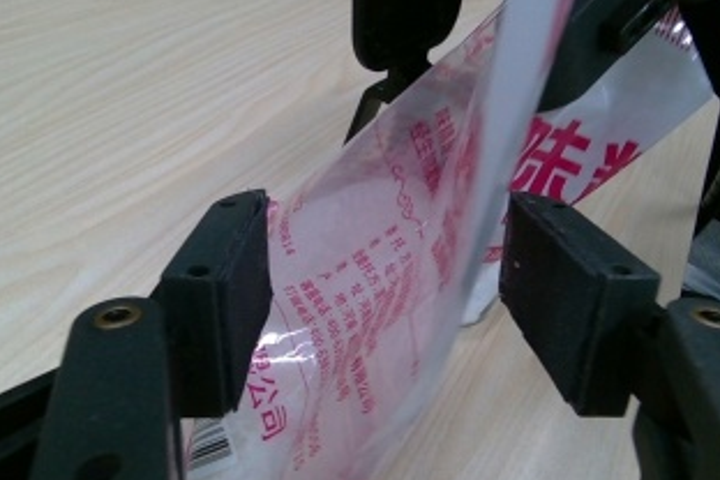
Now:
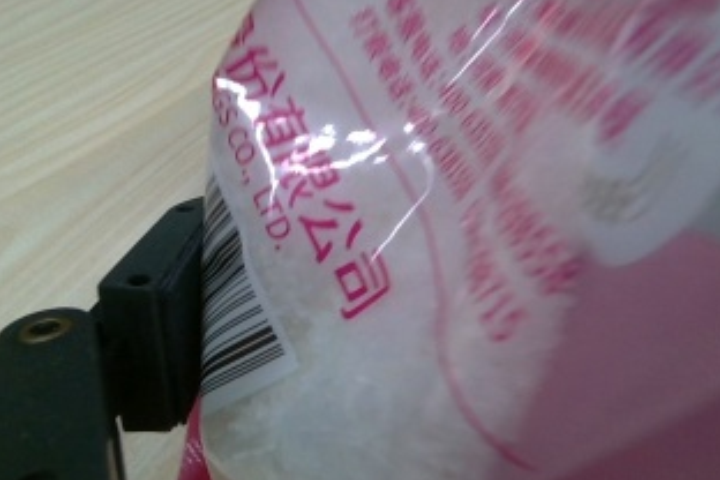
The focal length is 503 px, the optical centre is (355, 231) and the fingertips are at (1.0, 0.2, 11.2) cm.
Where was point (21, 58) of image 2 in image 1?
[90, 110]
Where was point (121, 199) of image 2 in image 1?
[170, 241]
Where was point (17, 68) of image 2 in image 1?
[86, 118]
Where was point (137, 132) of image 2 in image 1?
[186, 181]
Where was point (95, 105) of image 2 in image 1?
[151, 154]
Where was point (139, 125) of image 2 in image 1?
[188, 175]
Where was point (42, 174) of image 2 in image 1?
[105, 215]
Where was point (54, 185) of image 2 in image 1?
[114, 226]
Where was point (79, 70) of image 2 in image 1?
[139, 122]
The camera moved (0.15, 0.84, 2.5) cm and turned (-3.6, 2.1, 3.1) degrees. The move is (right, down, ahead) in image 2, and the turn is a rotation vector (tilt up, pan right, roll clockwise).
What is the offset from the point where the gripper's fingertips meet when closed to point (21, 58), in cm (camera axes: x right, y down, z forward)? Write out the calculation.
Match in image 1: (90, 110)
Lens distortion: small
Corrected for the turn = (90, 110) rotated by (3.6, -2.1, -3.1) degrees = (54, 89)
Shift in x = 54 − 21 = 33 px
Pixels from centre = 54 − 355 = -301 px
Depth = (focal length × move right − pixels from centre × move ahead) / shift = (503 × 0.15 − (-301) × 2.5) / 33 = (75.45 − (-752.5)) / 33 = 827.95 / 33 = 25.1 cm
Right of the camera = (x − centre x) × depth / focal length = (21 − 355) × 25.1 / 503 = -16.7 cm
Down from the camera = (y − centre y) × depth / focal length = (58 − 231) × 25.1 / 503 = -8.6 cm
From the fingertips = (right, down, depth) − fingertips = (-16.7, -8.6, 25.1) − (1.0, 0.2, 11.2) = (-17.7, -8.8, 13.9) cm
If I closed now, would that point be between the fingertips? no
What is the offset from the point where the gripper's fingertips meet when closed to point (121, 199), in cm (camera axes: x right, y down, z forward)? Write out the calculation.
Match in image 1: (170, 241)
Lens distortion: small
Corrected for the turn = (170, 241) rotated by (3.6, -2.1, -3.1) degrees = (149, 220)
Shift in x = 149 − 121 = 28 px
Pixels from centre = 149 − 355 = -206 px
Depth = (focal length × move right − pixels from centre × move ahead) / shift = (503 × 0.15 − (-206) × 2.5) / 28 = (75.45 − (-515)) / 28 = 590.45 / 28 = 21.1 cm
Right of the camera = (x − centre x) × depth / focal length = (121 − 355) × 21.1 / 503 = -9.8 cm
Down from the camera = (y − centre y) × depth / focal length = (199 − 231) × 21.1 / 503 = -1.3 cm
From the fingertips = (right, down, depth) − fingertips = (-9.8, -1.3, 21.1) − (1.0, 0.2, 11.2) = (-10.8, -1.5, 9.9) cm
If I closed now, would that point be between the fingertips? no
